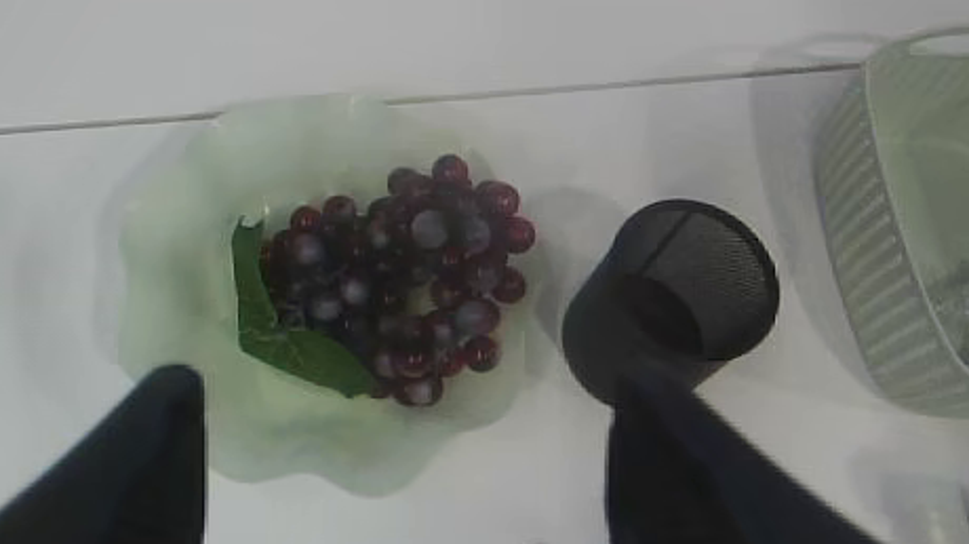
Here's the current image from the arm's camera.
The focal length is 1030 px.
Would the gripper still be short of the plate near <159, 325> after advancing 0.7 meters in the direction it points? No
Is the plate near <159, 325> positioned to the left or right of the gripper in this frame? left
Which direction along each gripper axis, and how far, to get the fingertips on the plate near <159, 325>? 0.121 meters to the left, then 0.193 meters down, then 0.358 meters forward
